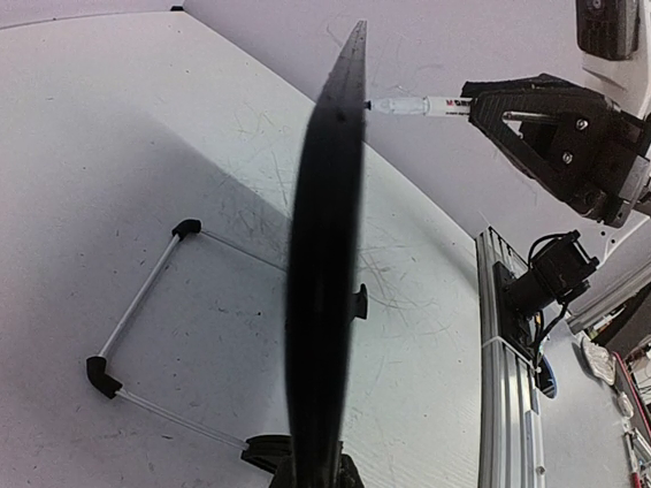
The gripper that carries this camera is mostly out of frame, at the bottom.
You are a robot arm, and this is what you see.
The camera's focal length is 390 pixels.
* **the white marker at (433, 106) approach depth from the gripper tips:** 13.8 cm
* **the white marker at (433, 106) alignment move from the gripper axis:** 5.7 cm to the right, then 8.3 cm up
